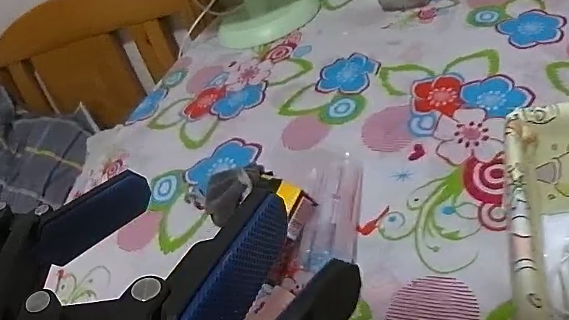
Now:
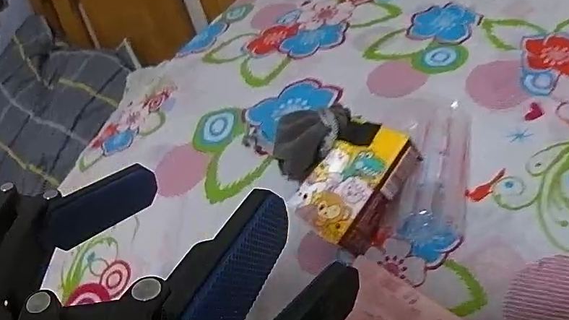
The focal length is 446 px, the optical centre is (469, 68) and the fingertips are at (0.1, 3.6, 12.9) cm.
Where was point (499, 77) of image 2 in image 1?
[390, 123]
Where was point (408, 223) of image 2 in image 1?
[310, 258]
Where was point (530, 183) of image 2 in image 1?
[409, 216]
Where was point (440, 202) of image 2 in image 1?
[332, 239]
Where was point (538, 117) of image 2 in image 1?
[420, 157]
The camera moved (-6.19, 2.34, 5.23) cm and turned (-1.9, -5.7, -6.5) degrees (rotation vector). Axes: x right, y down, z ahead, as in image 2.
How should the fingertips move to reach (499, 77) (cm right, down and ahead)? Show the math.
Same point in image 1: (390, 123)
Lens distortion: small
With the camera's turn undone = (390, 123) rotated by (1.9, 5.7, 6.5) degrees = (430, 101)
Parallax in x = 430 - 499 = -69 px
Pixels from centre = 430 - 469 = -39 px
Depth = (focal length × move right - pixels from centre × move ahead) / parallax = (446 × (-6.19) - (-39) × 5.23) / (-69) = (-2760.74 - (-203.97)) / (-69) = -2556.77 / (-69) = 37.1 cm
Right of the camera = (x - centre x) × depth / focal length = (499 - 469) × 37.1 / 446 = 2.5 cm
Down from the camera = (y - centre y) × depth / focal length = (77 - 68) × 37.1 / 446 = 0.7 cm
Offset = (right, down, depth) - fingertips = (2.5, 0.7, 37.1) - (0.1, 3.6, 12.9) = (2.4, -2.9, 24.2) cm
Would the fingertips close on that exact spot? no
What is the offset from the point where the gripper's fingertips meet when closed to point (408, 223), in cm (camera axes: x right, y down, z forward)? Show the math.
Same point in image 1: (310, 258)
Lens distortion: too large to triangulate
Estimated depth ≈ 23.4 cm
Right of the camera ≈ -3.4 cm
Down from the camera ≈ 8.6 cm
Offset = (right, down, depth) - fingertips = (-3.4, 8.6, 23.4) - (0.1, 3.6, 12.9) = (-3.5, 5.0, 10.5) cm
Would the fingertips close on that exact spot? no
